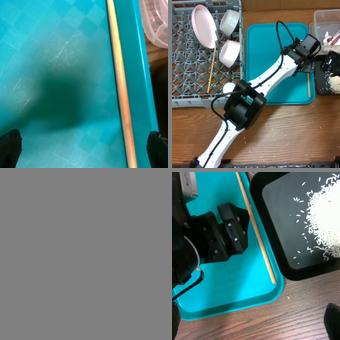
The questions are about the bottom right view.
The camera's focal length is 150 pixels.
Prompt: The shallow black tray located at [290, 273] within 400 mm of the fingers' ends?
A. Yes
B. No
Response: A

